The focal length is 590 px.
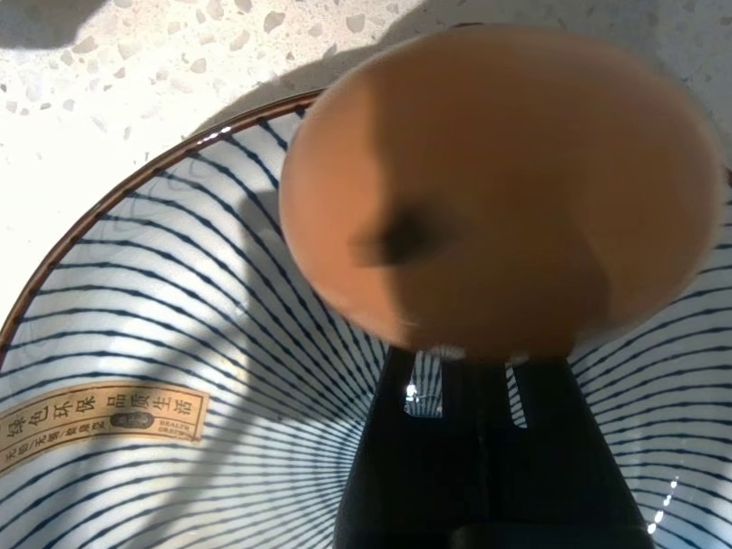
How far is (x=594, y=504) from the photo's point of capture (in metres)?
0.072

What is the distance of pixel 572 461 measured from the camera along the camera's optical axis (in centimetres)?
7.8

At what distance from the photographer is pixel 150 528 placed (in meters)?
0.145

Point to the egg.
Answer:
[501,190]

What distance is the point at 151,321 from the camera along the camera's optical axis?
0.130 m

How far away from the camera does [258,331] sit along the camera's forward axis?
0.134 meters

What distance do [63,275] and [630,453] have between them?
5.45 inches

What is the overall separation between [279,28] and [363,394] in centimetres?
8.3

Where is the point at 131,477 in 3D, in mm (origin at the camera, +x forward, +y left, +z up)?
(141, 55, -48)

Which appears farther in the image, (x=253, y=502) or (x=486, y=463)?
(x=253, y=502)

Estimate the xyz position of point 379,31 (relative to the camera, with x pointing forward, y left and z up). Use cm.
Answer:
(12.2, -0.3, 5.1)

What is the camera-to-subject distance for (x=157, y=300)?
12.9 cm

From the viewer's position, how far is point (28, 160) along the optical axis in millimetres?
133

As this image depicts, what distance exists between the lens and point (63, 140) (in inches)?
5.19

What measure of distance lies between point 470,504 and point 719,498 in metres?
0.104

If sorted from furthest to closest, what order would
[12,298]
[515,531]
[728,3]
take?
[12,298] → [728,3] → [515,531]

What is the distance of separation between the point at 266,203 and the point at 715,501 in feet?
0.429

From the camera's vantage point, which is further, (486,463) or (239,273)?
(239,273)
